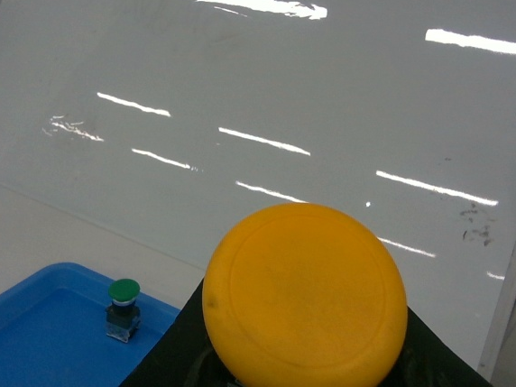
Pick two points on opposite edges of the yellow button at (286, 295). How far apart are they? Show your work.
True span ≈ 3.7 cm
Endpoints: (203, 295), (404, 295)
Span in the image = 404 − 203 = 201 px
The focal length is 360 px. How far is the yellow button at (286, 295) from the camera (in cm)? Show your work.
Depth = focal length × true span / span in the image = 360 × 3.7 / 201 = 6.6 cm
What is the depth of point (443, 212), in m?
0.559
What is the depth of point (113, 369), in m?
0.425
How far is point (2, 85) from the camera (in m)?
0.828
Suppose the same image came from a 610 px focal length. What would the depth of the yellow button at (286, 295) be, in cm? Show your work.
Depth = focal length × true span / span in the image = 610 × 3.7 / 201 = 11.2 cm
